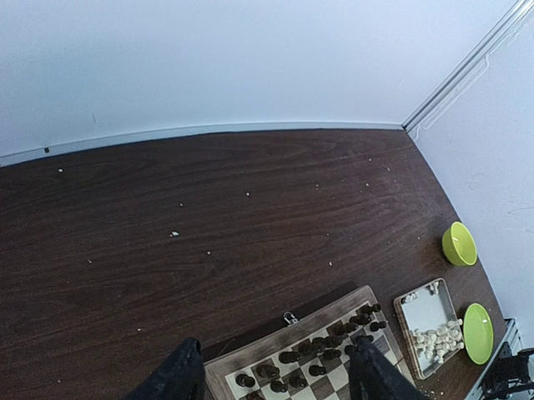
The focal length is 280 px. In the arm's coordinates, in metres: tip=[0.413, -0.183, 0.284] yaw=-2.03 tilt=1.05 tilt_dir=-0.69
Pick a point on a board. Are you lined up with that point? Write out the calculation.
Board: at (330, 387)
Where the gripper would land if lowered straight down: (197, 361)
Offset right in the image ≈ 0.177 m
Offset up in the image ≈ -0.032 m
Image right, in the arm's axes = (cos(yaw), sin(yaw)) = (cos(-2.03), sin(-2.03)) = (-0.443, -0.896)
Image up, in the arm's axes = (-sin(yaw), cos(yaw)) = (0.896, -0.443)
Move = offset right × image right + offset up × image up = 0.177 × (-0.443, -0.896) + (-0.032) × (0.896, -0.443) = (-0.107, -0.144) m
Target = tip + move = (0.413, -0.183) + (-0.107, -0.144) = (0.306, -0.327) m
Distance to move = √((-0.107)² + (-0.144)²) = 0.179 m
Lined up (within 0.02 m)? 0.179 ≥ 0.02, so no
